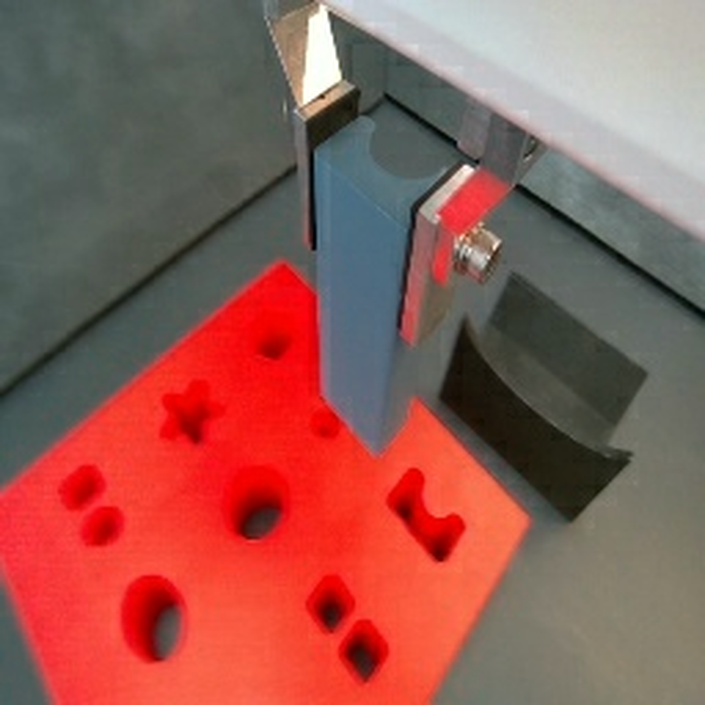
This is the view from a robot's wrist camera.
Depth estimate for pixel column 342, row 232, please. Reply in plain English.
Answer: Pixel column 342, row 232 sits about 13.1 centimeters away.
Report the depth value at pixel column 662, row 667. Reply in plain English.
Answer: About 26.4 centimeters from the camera.
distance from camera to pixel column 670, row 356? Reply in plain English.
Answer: Looks like 37.7 centimeters.
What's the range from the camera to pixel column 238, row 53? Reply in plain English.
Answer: Pixel column 238, row 53 sits about 41.5 centimeters away.
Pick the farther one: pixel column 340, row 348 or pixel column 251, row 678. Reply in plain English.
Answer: My answer is pixel column 251, row 678.
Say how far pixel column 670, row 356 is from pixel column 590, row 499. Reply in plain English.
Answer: Just about 17.3 centimeters.
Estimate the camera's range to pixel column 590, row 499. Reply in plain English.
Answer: Looks like 28.2 centimeters.
